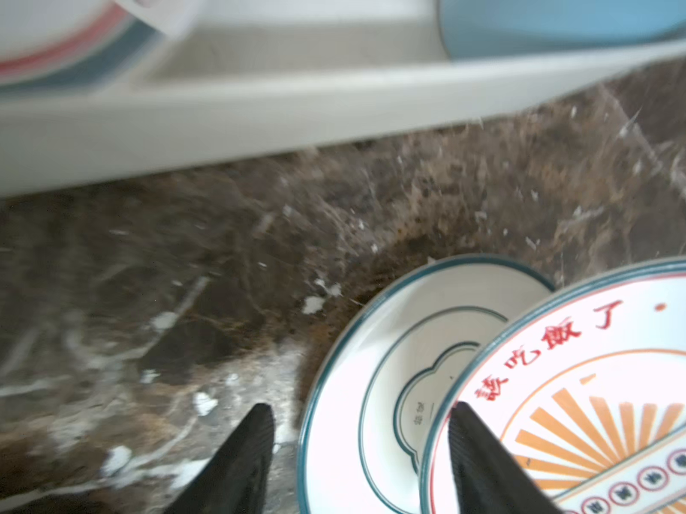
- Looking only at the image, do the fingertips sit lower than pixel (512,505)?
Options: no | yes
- no
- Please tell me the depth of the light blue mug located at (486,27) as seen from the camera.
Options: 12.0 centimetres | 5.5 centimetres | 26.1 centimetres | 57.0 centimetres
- 12.0 centimetres
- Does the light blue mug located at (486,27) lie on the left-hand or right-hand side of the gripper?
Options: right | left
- right
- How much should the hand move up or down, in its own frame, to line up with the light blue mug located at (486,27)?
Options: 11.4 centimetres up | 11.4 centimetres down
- 11.4 centimetres up
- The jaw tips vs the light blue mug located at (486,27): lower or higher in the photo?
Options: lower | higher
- lower
